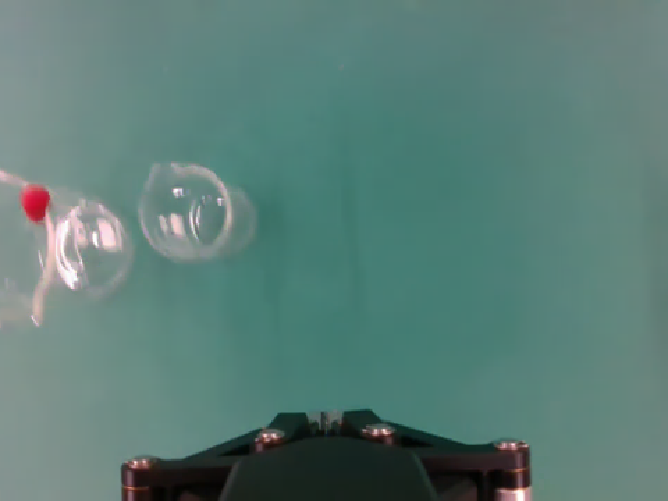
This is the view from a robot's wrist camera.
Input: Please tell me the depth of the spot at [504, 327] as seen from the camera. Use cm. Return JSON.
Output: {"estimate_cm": 42.9}
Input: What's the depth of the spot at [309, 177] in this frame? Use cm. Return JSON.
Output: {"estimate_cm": 45.1}
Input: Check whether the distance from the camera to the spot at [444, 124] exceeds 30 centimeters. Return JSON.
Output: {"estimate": true}
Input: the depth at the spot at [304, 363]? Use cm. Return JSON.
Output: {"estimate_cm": 44.6}
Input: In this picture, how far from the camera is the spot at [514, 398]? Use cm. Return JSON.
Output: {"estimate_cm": 42.4}
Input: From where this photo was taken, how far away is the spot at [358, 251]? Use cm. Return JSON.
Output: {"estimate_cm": 44.4}
